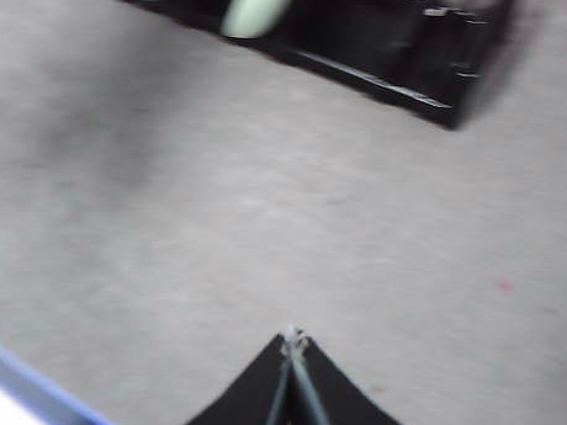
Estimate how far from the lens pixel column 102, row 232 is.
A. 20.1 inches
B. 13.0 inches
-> A
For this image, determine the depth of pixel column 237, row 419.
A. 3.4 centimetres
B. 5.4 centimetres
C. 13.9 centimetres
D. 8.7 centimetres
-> D
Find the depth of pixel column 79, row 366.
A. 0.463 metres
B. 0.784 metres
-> A
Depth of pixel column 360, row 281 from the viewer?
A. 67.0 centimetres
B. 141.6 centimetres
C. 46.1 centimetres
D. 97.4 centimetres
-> C
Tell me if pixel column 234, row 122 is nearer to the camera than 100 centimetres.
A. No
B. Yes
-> B
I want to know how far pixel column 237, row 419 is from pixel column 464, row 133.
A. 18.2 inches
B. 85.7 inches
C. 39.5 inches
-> A
